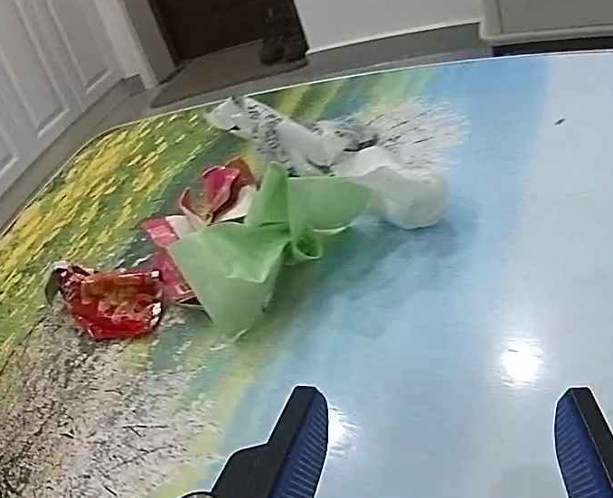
The depth of the red wrapper at <113, 303> is twelve inches.
The distance between the camera and the green bag at <258, 253> comes out to ten inches.
For the spot at pixel <427, 247> versus the spot at pixel <310, 464>, the deeper object is the spot at pixel <427, 247>.
From the lens, the spot at pixel <74, 108> is about eighty-nine inches away.
The distance between the lens and the spot at pixel <219, 144> is eighteen inches.
Looking at the spot at pixel <259, 483> and the spot at pixel <127, 117>, the one further back is the spot at pixel <127, 117>.
